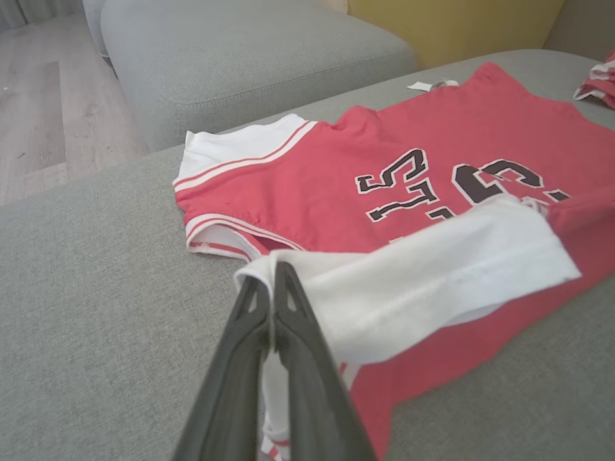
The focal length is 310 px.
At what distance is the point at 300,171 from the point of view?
281 millimetres

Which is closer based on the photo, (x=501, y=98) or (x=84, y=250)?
(x=84, y=250)

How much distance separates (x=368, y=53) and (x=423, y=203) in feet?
1.666

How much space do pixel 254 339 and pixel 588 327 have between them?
0.725 feet

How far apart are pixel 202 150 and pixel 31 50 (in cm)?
253.3

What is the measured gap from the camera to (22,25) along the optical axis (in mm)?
2350

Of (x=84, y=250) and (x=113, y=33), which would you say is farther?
(x=113, y=33)

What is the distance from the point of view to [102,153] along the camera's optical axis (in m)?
0.991

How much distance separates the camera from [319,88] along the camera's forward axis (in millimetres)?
591

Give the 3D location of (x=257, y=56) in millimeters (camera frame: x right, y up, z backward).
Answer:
(-92, 320, -578)

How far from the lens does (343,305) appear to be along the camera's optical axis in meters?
0.106

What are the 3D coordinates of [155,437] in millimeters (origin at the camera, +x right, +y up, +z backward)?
(-74, -103, -141)

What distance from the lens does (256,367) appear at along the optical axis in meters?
0.068

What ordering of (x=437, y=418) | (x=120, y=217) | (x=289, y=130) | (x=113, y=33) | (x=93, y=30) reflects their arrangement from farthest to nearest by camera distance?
(x=93, y=30), (x=113, y=33), (x=289, y=130), (x=120, y=217), (x=437, y=418)

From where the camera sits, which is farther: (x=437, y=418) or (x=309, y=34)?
(x=309, y=34)

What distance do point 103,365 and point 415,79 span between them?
0.498m

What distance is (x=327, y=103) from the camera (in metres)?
0.423

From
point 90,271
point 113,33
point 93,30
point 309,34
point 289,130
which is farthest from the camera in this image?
point 93,30

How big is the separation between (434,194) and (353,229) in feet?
0.255

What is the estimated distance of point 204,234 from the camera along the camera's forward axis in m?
0.216

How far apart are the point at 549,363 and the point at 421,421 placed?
0.084m

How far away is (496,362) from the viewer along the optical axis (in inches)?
7.01

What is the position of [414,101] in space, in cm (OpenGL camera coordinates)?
(11.8, 14.4, -37.1)
